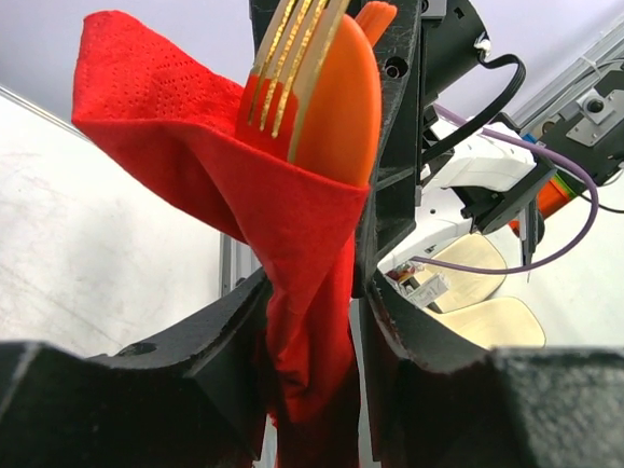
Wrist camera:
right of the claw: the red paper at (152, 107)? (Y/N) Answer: N
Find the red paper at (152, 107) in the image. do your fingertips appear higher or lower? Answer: lower
